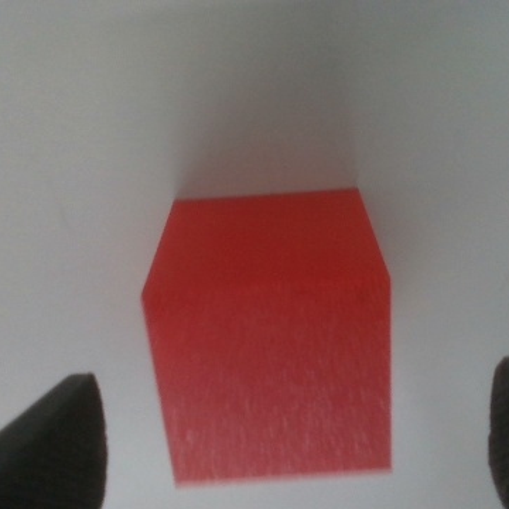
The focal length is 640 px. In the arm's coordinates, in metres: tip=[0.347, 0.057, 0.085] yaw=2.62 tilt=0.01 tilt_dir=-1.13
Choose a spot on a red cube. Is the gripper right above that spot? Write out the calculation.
Red cube: at (270, 337)
Where the gripper would land: (307, 384)
Gap right in the image: about -0.007 m
Gap up in the image: about 0.012 m
Image right, in the arm's axes = (cos(yaw), sin(yaw)) = (cos(2.62), sin(2.62)) = (-0.867, 0.498)
Image up, in the arm's axes = (-sin(yaw), cos(yaw)) = (-0.498, -0.867)
Move = gap right * image right + gap up * image up = -0.007 * (-0.867, 0.498) + 0.012 * (-0.498, -0.867) = (0.000, -0.014) m
Target = tip + move = (0.347, 0.057) + (0.000, -0.014) = (0.347, 0.043) m
Distance to move = sqrt(0.000^2 + (-0.014)^2) = 0.014 m
Lined up (within 0.02 m)? 0.014 < 0.02, so yes
